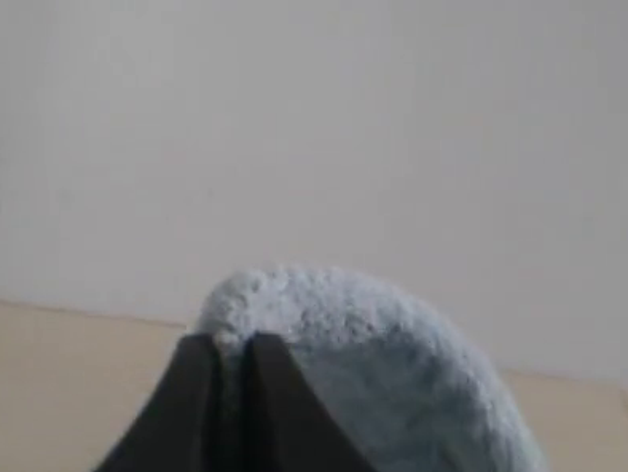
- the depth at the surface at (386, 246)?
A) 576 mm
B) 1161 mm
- A
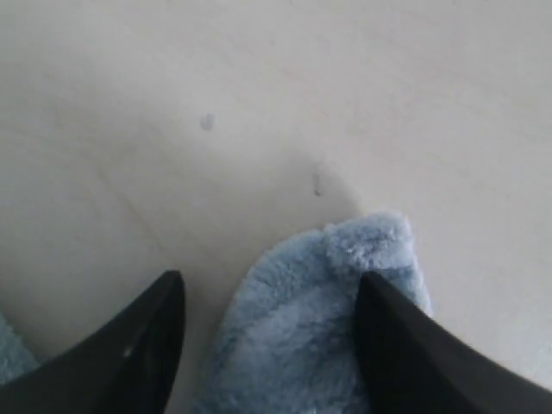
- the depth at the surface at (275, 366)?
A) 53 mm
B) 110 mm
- B
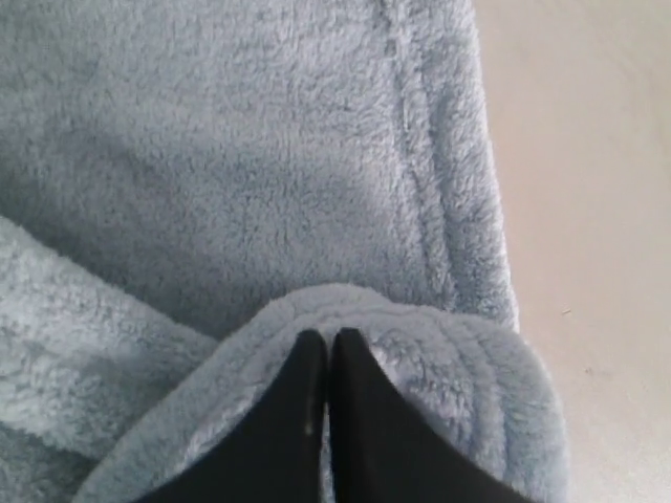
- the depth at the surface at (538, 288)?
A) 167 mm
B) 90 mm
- A
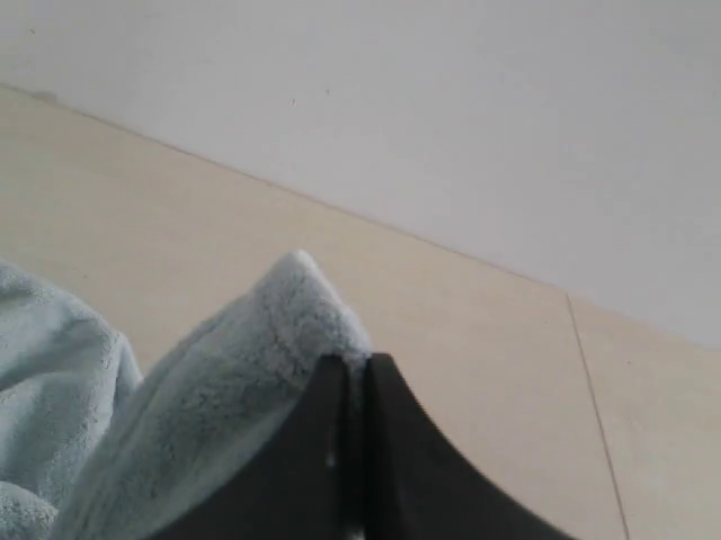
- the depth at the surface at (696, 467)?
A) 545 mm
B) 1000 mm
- A
